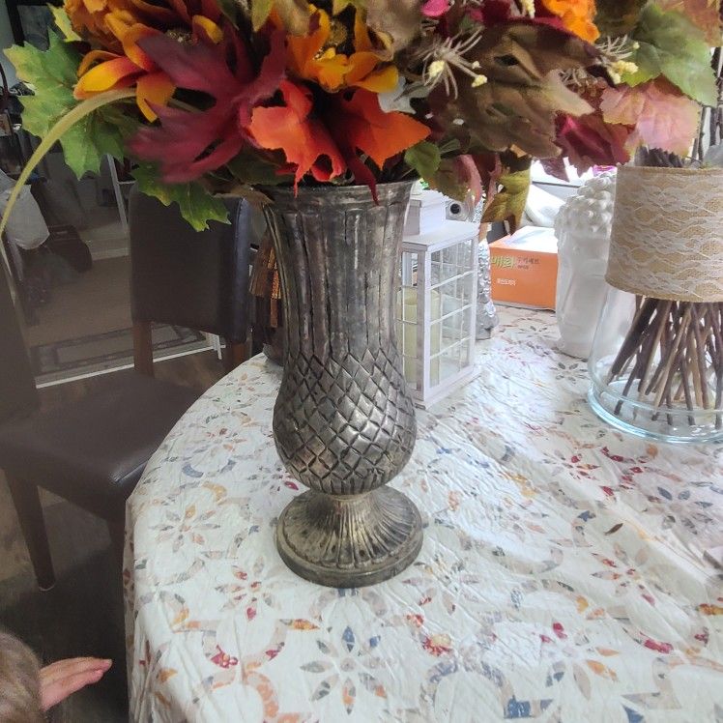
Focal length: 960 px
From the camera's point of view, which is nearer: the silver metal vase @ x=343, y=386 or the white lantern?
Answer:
The silver metal vase is closest.
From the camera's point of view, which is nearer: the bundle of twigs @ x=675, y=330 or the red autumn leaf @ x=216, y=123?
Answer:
The red autumn leaf is closest.
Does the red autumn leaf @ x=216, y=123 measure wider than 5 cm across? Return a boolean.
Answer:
true
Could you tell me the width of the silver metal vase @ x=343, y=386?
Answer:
I'd put it at 9.3 cm.
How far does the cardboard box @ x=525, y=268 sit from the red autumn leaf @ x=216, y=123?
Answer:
Just about 70.3 cm.
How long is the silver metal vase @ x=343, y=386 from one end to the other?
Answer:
I'd guess 30.4 cm.
